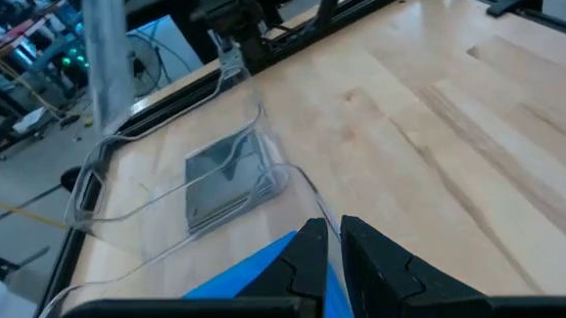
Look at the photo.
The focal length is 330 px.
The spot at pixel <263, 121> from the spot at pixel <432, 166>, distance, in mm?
approximately 281 mm
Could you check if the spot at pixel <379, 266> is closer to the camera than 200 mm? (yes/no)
yes
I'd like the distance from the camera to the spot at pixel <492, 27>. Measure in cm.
approximately 44.8 cm
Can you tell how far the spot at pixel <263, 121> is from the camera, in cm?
approximately 53.4 cm
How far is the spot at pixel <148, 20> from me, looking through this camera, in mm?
approximately 996 mm
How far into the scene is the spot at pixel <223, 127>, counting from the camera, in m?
approximately 0.573 m
